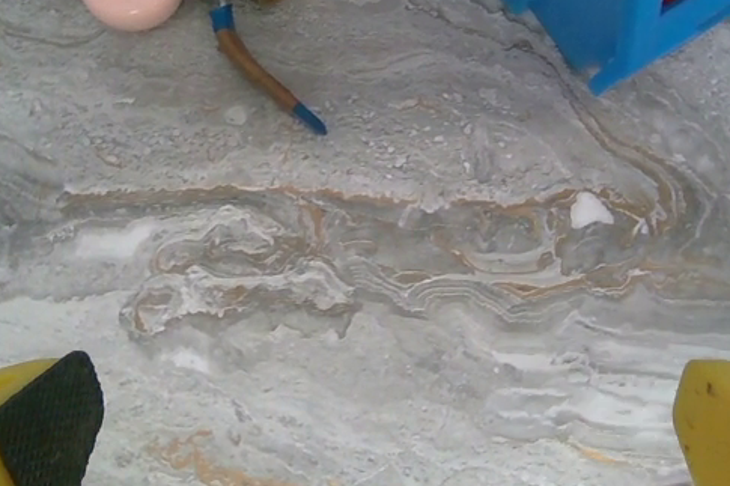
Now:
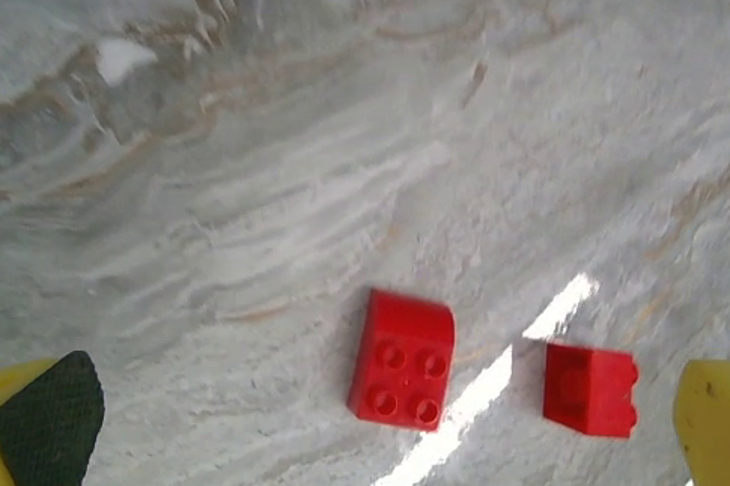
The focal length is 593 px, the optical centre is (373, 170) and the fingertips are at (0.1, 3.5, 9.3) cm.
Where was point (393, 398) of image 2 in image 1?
out of view
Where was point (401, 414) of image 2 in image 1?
out of view
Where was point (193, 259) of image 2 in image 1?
[572, 386]
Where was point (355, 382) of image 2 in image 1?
out of view
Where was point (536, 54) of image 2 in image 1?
out of view
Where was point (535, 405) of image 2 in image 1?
out of view
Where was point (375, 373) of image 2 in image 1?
out of view
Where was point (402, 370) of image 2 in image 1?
out of view
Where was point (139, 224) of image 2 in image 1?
[547, 339]
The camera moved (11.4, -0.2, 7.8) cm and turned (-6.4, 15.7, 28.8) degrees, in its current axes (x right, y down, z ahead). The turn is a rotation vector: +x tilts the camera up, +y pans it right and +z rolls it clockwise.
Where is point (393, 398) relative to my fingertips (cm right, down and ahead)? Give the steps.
In image 1: out of view, so can't triangulate
Estimated depth ≈ 21.1 cm
Right of the camera = (x - centre x) * depth / focal length = (393 - 373) * 21.1 / 593 = 0.7 cm
Down from the camera = (y - centre y) * depth / focal length = (398 - 170) * 21.1 / 593 = 8.1 cm
From the fingertips = (right, down, depth) - fingertips = (0.7, 8.1, 21.1) - (0.1, 3.5, 9.3) = (0.6, 4.6, 11.8) cm
Between the fingers? no
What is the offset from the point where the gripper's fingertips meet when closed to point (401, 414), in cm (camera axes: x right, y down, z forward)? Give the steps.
In image 1: out of view, so can't triangulate
Estimated depth ≈ 21.3 cm
Right of the camera = (x - centre x) * depth / focal length = (401 - 373) * 21.3 / 593 = 1.0 cm
Down from the camera = (y - centre y) * depth / focal length = (414 - 170) * 21.3 / 593 = 8.8 cm
From the fingertips = (right, down, depth) - fingertips = (1.0, 8.8, 21.3) - (0.1, 3.5, 9.3) = (0.9, 5.3, 12.0) cm
Between the fingers? no
